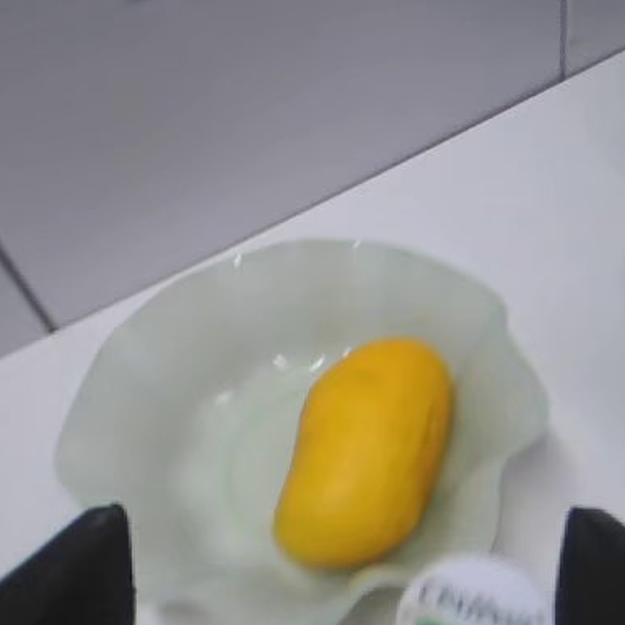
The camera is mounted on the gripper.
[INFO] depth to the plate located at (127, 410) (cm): 37.9
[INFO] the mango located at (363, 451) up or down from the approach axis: down
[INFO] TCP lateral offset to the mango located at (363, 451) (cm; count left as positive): -1.3
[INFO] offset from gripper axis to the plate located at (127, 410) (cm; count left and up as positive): (9.6, -8.7)
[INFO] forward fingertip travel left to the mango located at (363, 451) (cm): 18.4
